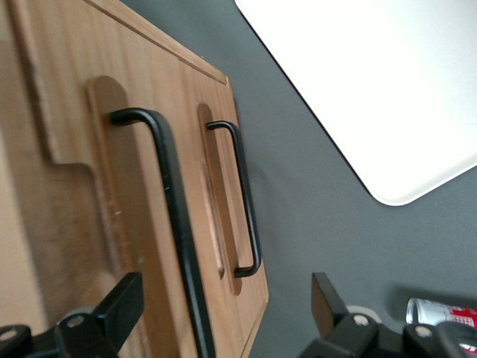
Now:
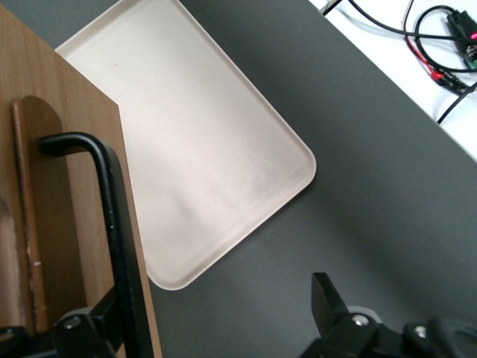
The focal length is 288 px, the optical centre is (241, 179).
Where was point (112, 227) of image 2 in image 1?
moved
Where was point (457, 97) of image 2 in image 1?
out of view
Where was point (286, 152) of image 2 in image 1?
out of view
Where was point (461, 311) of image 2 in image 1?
out of view
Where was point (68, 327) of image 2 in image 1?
on the gripper
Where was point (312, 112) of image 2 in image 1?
out of view
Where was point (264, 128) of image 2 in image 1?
out of view
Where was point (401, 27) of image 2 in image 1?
out of view
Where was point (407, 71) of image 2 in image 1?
out of view
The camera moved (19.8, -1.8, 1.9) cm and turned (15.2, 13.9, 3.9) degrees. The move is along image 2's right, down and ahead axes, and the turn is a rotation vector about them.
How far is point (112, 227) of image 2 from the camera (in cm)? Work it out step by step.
Match in image 1: it moved, so can't triangulate
Depth ~ 12.2 cm
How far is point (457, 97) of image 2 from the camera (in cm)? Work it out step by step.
Match in image 1: out of view, so can't triangulate
Depth ~ 41.0 cm
